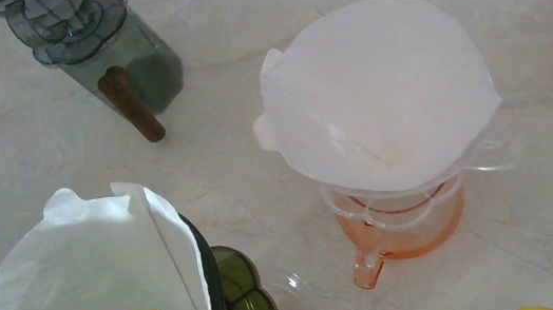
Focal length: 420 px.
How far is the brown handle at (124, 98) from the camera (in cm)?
38.5
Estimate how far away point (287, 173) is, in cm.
38.1
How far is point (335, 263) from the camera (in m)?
0.34
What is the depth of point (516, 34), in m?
0.39
